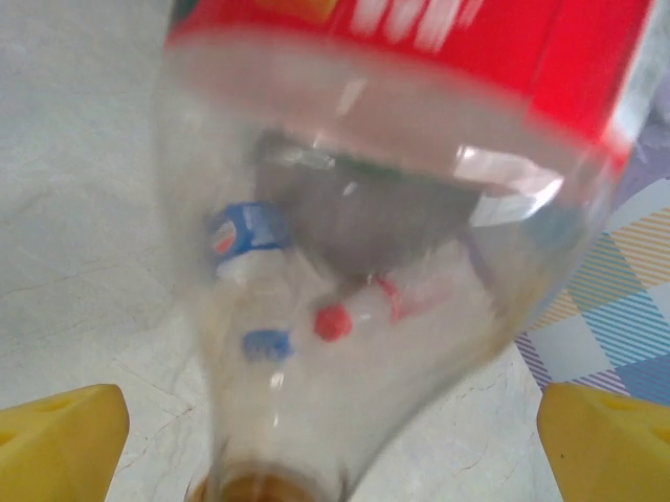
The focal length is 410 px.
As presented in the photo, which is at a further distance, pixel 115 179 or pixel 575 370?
pixel 575 370

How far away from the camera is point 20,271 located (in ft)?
0.797

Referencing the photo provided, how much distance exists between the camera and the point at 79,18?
362 millimetres

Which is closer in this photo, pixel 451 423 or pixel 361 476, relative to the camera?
pixel 361 476

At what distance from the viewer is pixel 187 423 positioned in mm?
263

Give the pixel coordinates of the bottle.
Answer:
(398,209)

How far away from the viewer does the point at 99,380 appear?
0.798 ft

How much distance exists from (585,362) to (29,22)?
770 millimetres

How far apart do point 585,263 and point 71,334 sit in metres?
0.635

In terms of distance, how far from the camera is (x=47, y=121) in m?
0.298

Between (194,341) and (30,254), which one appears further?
(194,341)

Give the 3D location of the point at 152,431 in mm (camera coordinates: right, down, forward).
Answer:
(-108, 109, 248)

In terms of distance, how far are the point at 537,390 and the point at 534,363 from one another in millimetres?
95

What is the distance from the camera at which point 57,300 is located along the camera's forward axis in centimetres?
24.8

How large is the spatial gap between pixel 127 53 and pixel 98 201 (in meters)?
0.172

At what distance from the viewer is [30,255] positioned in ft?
0.821

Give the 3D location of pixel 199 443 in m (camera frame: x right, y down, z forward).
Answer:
(-0.083, 0.123, 0.261)

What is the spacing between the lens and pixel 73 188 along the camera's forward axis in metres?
0.287
